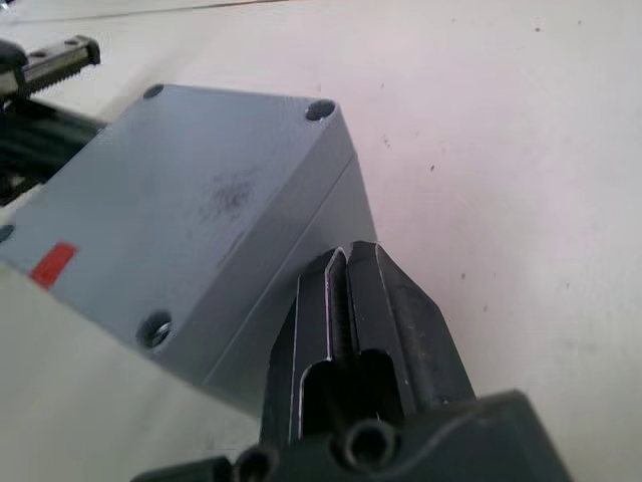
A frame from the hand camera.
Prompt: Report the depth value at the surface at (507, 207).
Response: 0.140 m

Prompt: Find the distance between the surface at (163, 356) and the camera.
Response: 0.068 m

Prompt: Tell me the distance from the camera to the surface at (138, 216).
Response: 0.089 m

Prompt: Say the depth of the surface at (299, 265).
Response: 0.090 m

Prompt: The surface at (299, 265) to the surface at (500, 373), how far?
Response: 0.064 m

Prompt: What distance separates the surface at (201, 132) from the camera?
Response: 0.101 m

